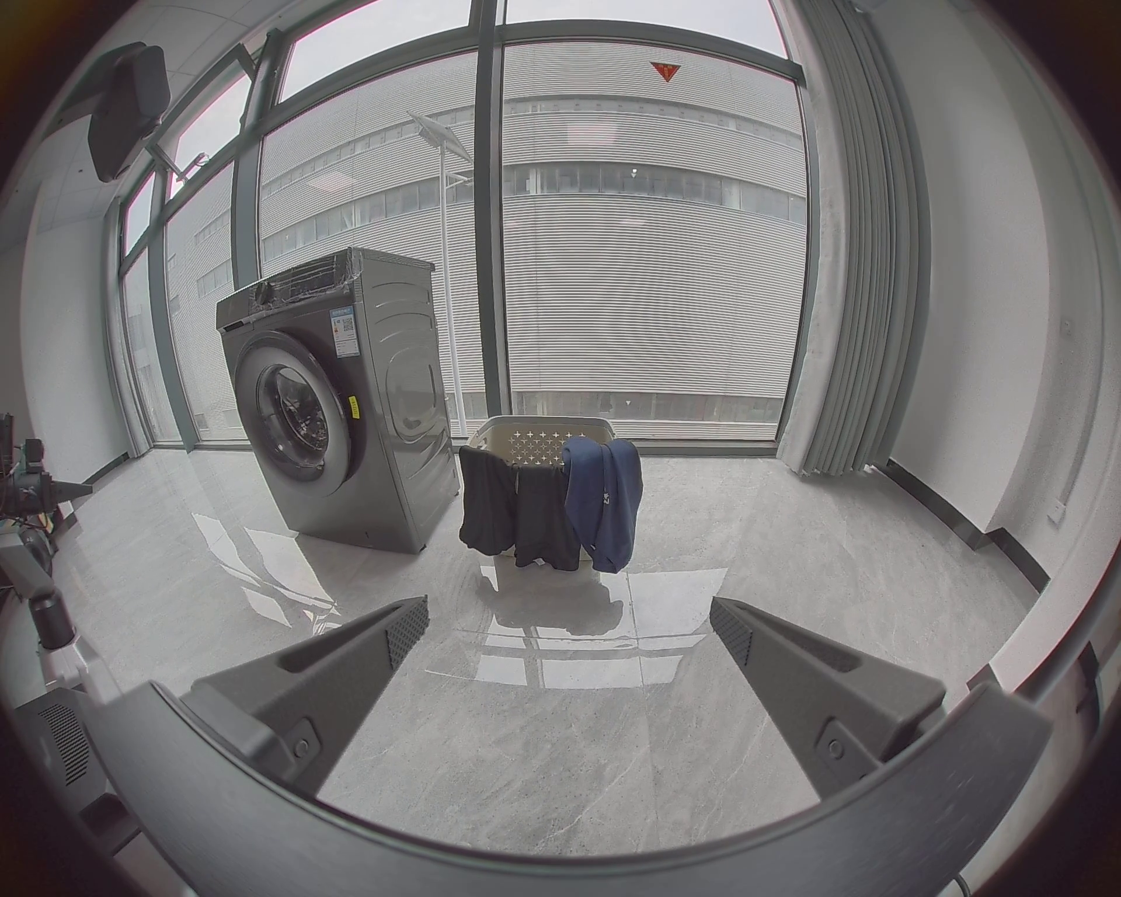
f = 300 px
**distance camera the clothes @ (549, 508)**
The camera is 70.6 cm from the clothes @ (549, 508).

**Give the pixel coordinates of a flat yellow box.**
I don't see a flat yellow box.

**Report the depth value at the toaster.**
The camera can't see the toaster from here.

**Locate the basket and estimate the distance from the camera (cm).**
(538, 438), 93.8 cm

